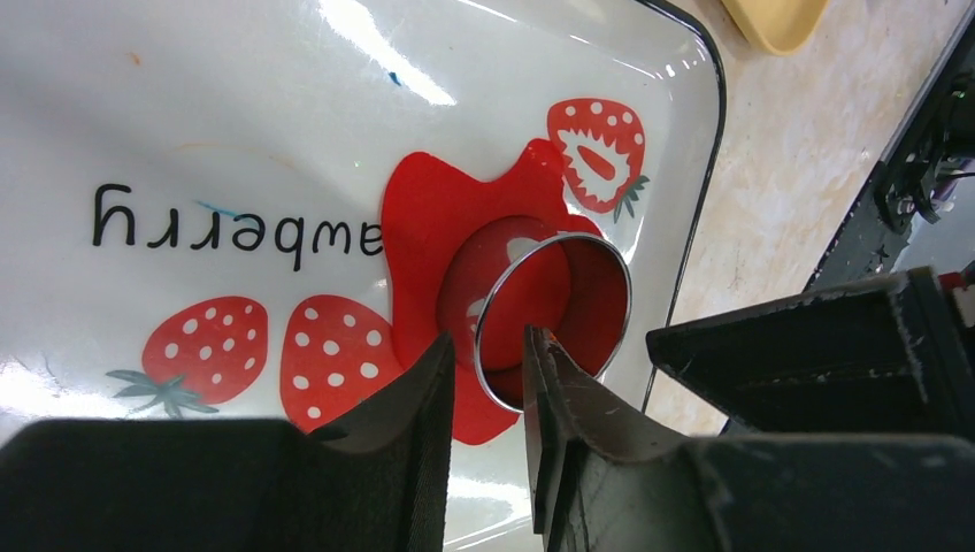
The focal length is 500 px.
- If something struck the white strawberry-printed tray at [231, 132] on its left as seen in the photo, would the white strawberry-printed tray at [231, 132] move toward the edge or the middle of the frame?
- The middle
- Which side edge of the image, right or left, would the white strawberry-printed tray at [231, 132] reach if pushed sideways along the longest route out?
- Right
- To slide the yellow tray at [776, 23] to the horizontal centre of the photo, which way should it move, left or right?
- Left
